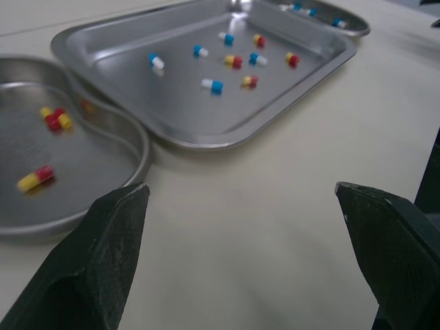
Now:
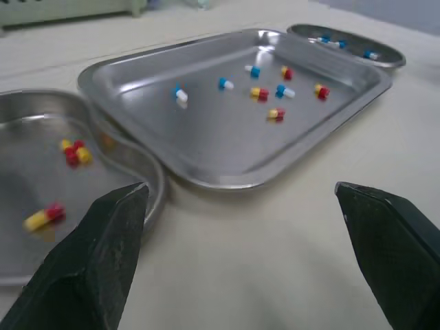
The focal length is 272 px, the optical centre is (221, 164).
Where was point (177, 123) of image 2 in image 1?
[155, 90]
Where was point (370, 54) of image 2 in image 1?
[339, 22]
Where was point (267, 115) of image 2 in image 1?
[241, 81]
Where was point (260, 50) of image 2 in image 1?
[233, 17]
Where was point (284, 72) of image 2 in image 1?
[257, 40]
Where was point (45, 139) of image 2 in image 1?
[24, 107]
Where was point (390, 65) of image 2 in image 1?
[355, 34]
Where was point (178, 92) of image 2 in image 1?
[154, 59]
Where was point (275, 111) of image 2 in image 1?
[248, 78]
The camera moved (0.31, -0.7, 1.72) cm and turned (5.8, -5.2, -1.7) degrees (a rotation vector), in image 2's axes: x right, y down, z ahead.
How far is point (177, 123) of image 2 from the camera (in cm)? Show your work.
Same point in image 1: (155, 90)
Lens distortion: small
Corrected for the turn = (155, 90) rotated by (-5.8, 5.2, 1.7) degrees = (184, 118)
Disparity in x = 184 - 177 = 7 px, too small to triangulate
Depth: about 24.2 cm
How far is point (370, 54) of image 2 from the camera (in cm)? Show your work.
Same point in image 1: (339, 22)
Lens distortion: small
Corrected for the turn = (339, 22) rotated by (-5.8, 5.2, 1.7) degrees = (367, 54)
Disparity in x = 367 - 370 = -3 px, too small to triangulate
Depth: about 42.6 cm
